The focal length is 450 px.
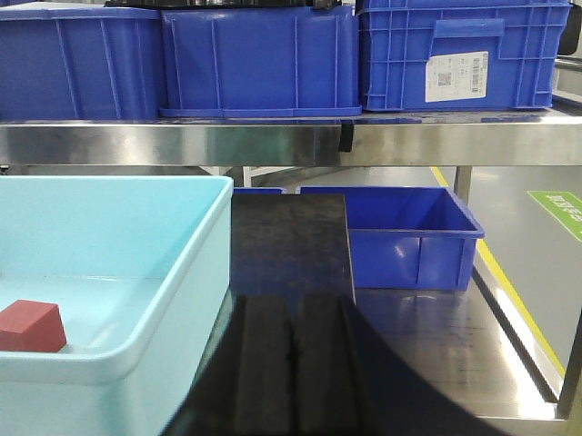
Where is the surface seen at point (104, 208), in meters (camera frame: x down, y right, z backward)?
(0.006, -0.171, -0.414)

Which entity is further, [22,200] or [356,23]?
[356,23]

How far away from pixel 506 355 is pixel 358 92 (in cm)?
62.5

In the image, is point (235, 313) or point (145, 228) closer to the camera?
point (235, 313)

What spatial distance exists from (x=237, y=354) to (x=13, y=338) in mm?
276

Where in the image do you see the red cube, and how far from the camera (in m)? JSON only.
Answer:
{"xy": [31, 327], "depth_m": 0.305}

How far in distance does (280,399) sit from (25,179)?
0.41 meters

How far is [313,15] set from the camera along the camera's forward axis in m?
0.73

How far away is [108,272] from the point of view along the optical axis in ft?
1.43

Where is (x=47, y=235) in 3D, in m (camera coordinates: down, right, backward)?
(0.032, -0.229, -0.427)

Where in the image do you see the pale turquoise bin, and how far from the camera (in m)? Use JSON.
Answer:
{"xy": [117, 387], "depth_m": 0.194}

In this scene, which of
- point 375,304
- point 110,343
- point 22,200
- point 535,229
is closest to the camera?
point 110,343

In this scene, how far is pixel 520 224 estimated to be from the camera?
8.121ft

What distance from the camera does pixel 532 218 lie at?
2.54 metres

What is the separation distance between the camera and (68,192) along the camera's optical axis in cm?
41.1

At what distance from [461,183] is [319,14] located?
92.9 centimetres

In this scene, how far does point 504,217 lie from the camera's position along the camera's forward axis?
2.57 metres

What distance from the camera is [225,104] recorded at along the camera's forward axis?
77.8cm

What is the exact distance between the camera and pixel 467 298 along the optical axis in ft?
3.74
